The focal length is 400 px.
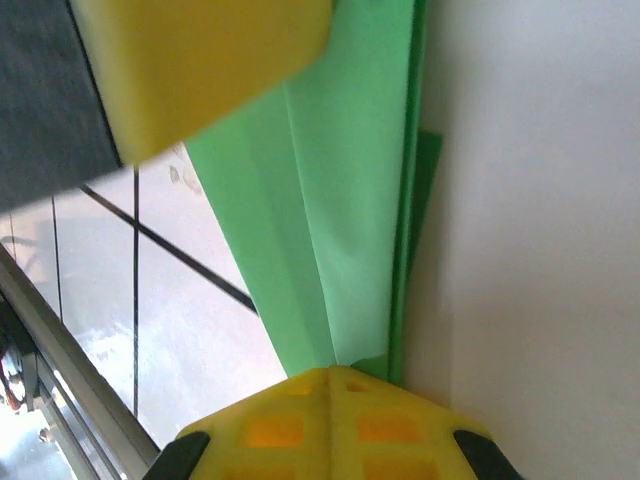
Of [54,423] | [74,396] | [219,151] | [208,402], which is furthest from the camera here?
[54,423]

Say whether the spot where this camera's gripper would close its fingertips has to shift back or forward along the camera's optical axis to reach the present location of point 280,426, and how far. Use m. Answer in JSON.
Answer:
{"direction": "back", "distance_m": 0.024}

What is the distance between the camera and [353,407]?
0.071m

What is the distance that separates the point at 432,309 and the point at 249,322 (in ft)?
0.193

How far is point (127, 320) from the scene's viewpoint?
6.95 inches

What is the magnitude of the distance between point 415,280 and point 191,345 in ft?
0.312

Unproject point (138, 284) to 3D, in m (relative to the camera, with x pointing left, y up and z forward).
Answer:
(0.075, -0.017, 0.162)

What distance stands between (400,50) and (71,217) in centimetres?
20.0

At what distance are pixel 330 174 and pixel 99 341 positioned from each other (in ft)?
0.611

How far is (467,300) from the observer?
71 mm

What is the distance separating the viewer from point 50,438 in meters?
0.299

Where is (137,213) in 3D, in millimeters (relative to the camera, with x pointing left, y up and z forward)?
(71, 12, 153)

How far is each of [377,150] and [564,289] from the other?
0.124 feet

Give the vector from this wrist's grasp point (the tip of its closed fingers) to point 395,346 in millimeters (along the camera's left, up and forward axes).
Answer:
(-14, 13, -11)

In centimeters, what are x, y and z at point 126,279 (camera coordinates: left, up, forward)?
(8.4, -1.5, 17.0)

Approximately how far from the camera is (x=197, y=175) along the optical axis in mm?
121

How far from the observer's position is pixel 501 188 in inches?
2.53

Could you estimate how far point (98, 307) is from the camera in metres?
0.199

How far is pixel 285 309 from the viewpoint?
10.0 centimetres

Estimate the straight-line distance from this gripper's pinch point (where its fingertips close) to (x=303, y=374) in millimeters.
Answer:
11

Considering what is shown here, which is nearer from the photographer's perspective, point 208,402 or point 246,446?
point 246,446

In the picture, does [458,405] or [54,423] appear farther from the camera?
[54,423]

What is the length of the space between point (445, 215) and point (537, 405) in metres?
0.036

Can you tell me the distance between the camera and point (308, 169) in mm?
81

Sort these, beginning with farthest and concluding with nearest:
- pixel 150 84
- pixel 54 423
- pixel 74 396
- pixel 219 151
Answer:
pixel 54 423, pixel 74 396, pixel 219 151, pixel 150 84

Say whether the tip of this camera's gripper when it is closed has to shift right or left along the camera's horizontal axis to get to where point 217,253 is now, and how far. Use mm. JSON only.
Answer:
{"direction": "left", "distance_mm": 33}

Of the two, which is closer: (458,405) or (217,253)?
(458,405)
